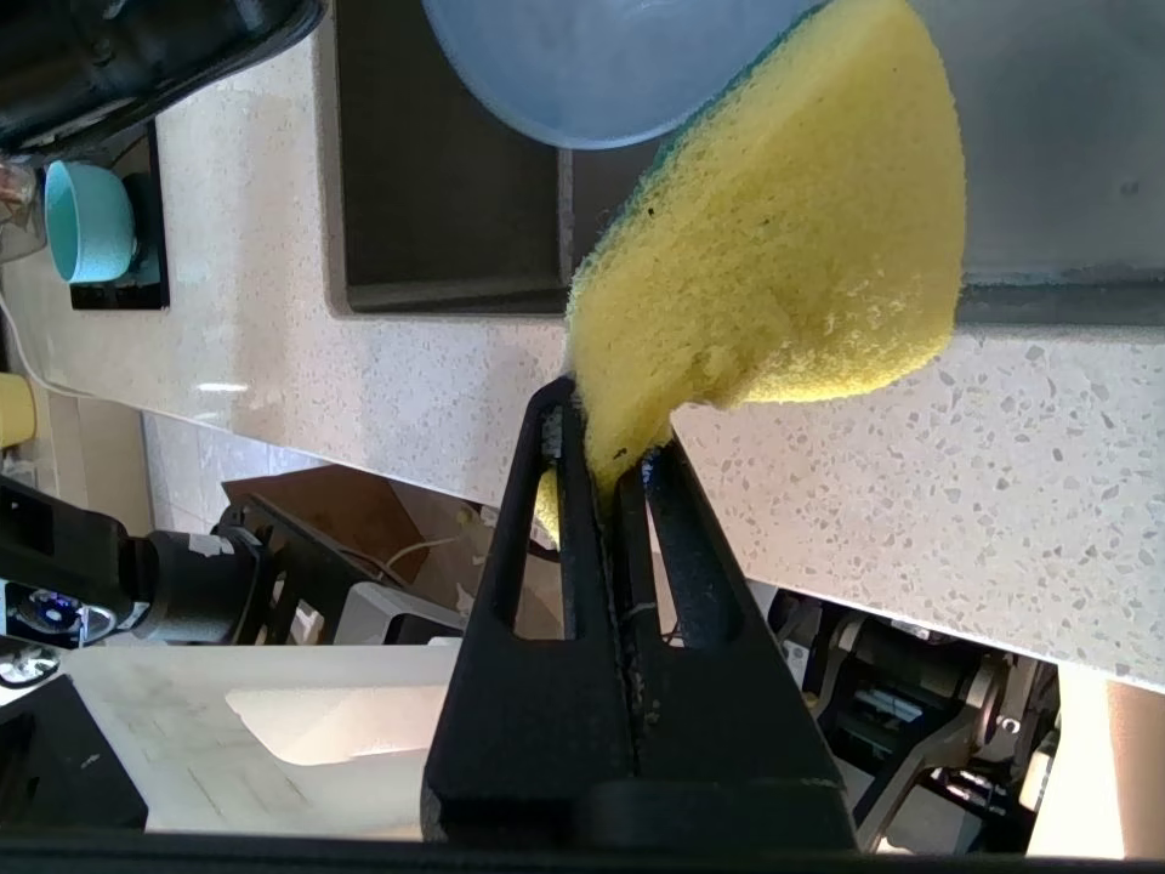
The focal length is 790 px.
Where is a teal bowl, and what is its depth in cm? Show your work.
Position in the image: (87, 214)
Edge pixels: (47, 225), (132, 216)
Span in pixels = √((132 - 47)² + (225 - 216)²) = 85 px
Real span ≈ 8.5 cm
Distance from the camera = focal length · real span / span in pixels = 790 · 8.5 / 85 = 79.0 cm
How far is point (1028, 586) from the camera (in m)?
0.24
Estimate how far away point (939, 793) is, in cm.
97.0
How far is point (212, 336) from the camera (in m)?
0.67
